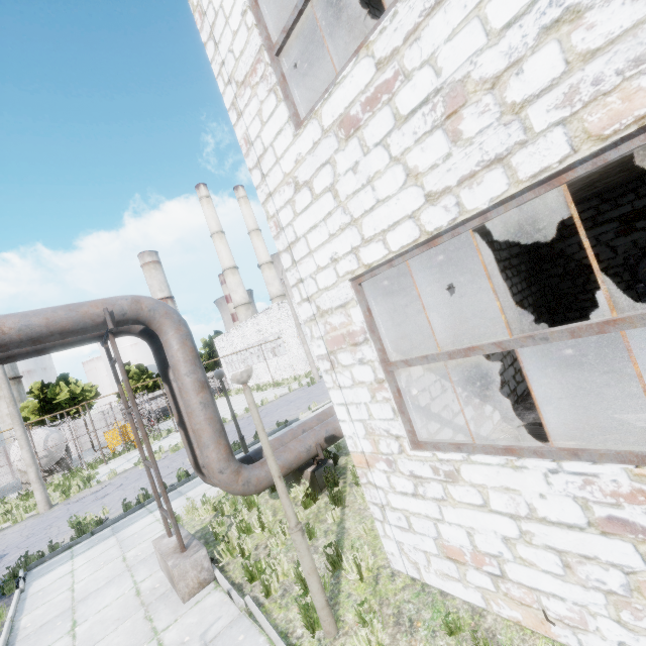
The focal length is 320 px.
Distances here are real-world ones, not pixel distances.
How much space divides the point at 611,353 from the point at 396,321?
682cm

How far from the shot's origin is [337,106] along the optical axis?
3.34 metres

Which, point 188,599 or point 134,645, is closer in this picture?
point 134,645

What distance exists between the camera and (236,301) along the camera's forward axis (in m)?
51.4

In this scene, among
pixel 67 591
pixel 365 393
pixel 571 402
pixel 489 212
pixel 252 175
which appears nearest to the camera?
pixel 489 212

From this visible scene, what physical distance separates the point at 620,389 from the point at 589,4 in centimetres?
698

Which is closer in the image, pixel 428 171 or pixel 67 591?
pixel 428 171

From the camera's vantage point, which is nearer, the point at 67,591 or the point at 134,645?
the point at 134,645

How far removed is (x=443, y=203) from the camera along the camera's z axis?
2.79 meters

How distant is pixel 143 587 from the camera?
6199 mm

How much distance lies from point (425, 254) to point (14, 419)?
19.8 meters

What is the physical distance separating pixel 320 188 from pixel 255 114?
157 centimetres

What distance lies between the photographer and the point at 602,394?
6438 mm

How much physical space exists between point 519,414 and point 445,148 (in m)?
6.23

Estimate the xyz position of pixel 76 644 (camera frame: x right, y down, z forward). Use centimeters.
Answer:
(-405, 528, 530)

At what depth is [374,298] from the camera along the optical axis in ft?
17.3

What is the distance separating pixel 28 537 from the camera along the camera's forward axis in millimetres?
12047

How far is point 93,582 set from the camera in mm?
7066

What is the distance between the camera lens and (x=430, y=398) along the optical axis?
5.51 meters

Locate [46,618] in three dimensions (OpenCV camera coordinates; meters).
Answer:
(-5.43, 5.81, 6.36)

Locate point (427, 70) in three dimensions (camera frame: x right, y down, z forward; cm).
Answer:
(85, -205, 262)

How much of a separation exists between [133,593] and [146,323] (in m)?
5.14

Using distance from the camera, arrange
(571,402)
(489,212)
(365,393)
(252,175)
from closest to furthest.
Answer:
(489,212), (365,393), (252,175), (571,402)
